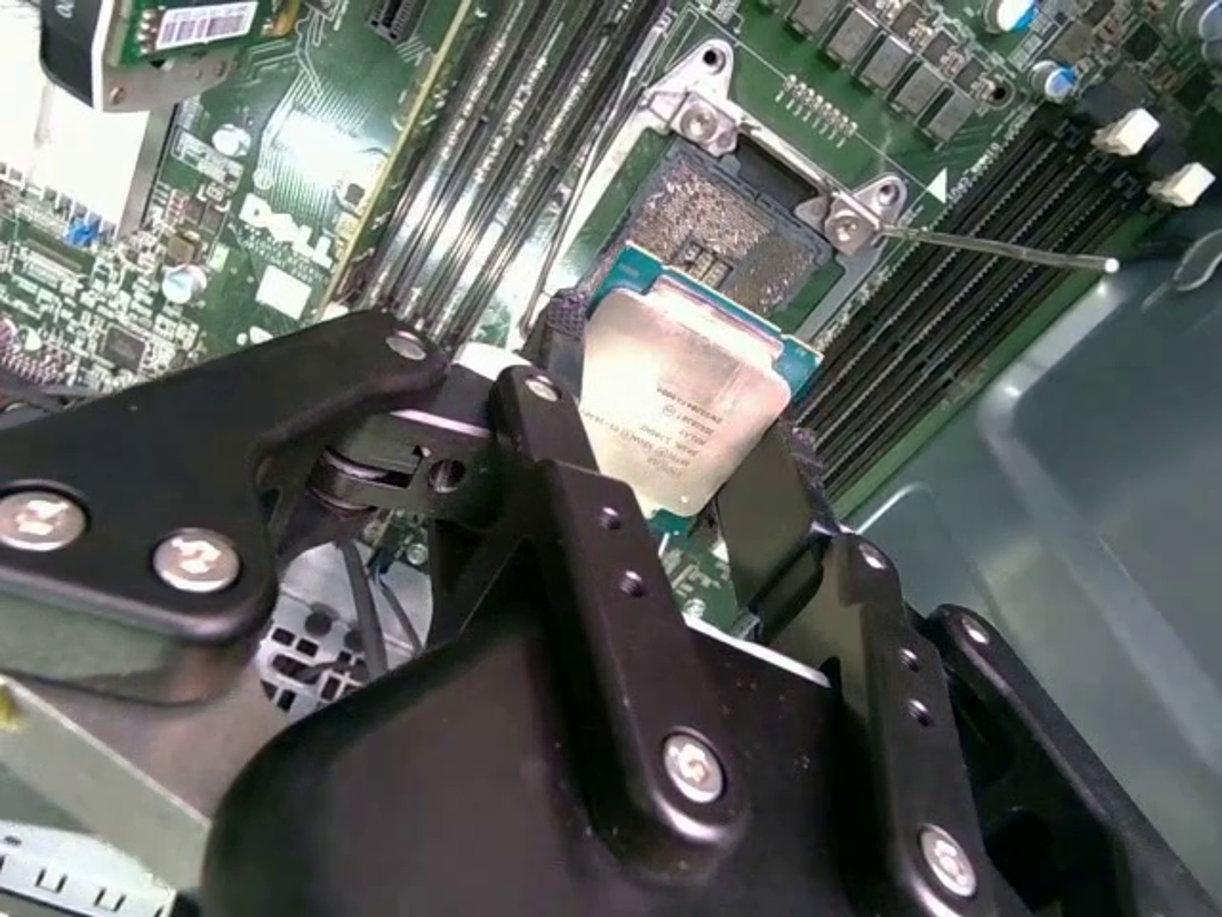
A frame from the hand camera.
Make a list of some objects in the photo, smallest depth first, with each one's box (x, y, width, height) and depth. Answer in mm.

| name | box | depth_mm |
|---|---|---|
| metal CPU socket | [580, 277, 212, 239] | 147 |
| green motherboard | [0, 0, 1222, 512] | 192 |

